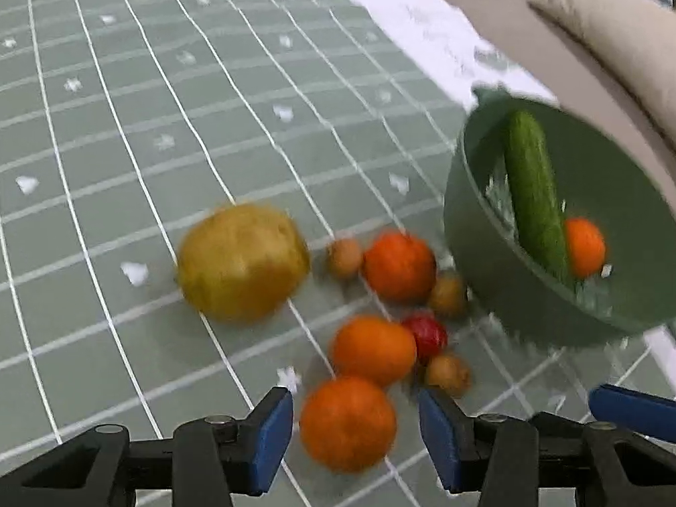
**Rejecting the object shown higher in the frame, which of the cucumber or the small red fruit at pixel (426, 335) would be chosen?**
the small red fruit

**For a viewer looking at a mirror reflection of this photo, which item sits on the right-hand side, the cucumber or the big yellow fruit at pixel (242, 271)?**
the big yellow fruit

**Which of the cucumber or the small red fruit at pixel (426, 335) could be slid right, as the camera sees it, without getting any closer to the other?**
the cucumber

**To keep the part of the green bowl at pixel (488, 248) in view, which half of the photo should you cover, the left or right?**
left

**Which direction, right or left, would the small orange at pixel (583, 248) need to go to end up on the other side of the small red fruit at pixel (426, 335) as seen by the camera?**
left

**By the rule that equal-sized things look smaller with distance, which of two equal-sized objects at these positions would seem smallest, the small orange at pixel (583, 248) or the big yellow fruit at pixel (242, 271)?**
the small orange

